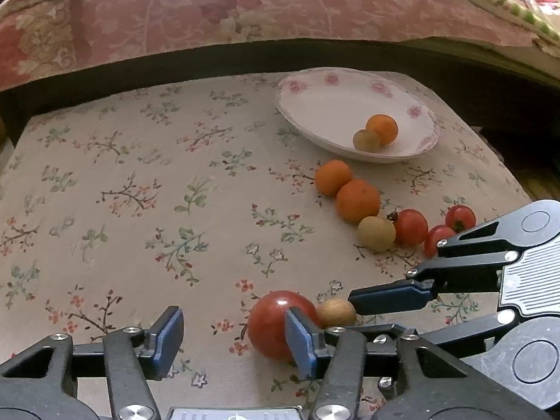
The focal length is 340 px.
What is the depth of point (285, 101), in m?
0.334
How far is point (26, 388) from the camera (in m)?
0.062
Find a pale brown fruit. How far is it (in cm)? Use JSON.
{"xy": [365, 140], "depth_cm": 29.2}
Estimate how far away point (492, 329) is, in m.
0.099
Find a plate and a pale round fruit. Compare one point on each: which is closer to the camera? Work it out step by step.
Plate: at (327, 104), depth ≈ 36.1 cm
Pale round fruit: at (375, 233), depth ≈ 23.2 cm
Depths: 23.2 < 36.1
Closer to the camera: pale round fruit
